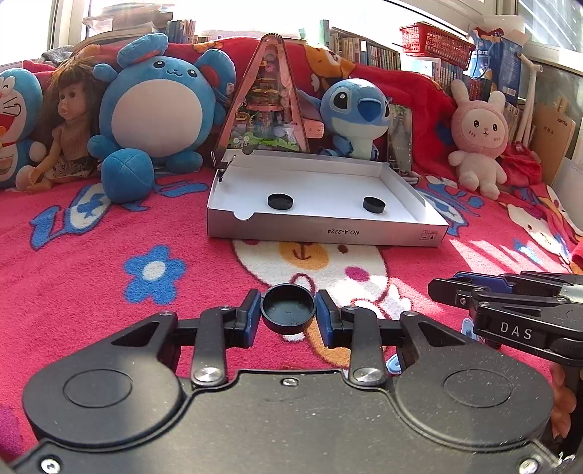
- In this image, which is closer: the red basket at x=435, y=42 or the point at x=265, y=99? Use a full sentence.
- Between the point at x=265, y=99 and the red basket at x=435, y=42, the nearer to the camera turns out to be the point at x=265, y=99.
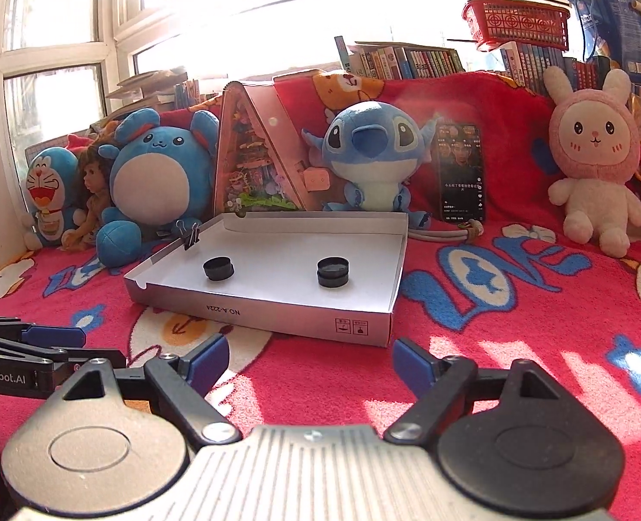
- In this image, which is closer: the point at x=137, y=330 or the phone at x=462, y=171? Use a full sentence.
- Between the phone at x=462, y=171 and the point at x=137, y=330, the nearer to the camera turns out to be the point at x=137, y=330.
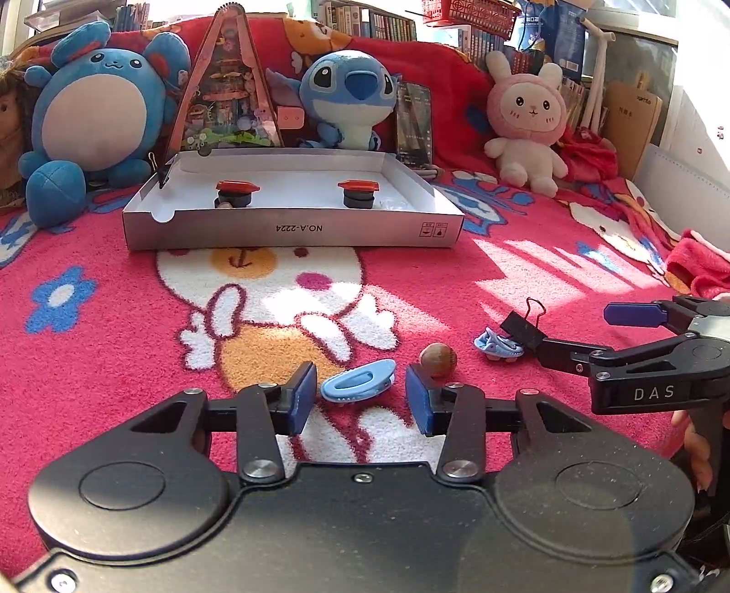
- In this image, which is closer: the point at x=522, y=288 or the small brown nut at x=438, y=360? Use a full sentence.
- Between the small brown nut at x=438, y=360 and the point at x=522, y=288, the nearer to the camera turns out to be the small brown nut at x=438, y=360.
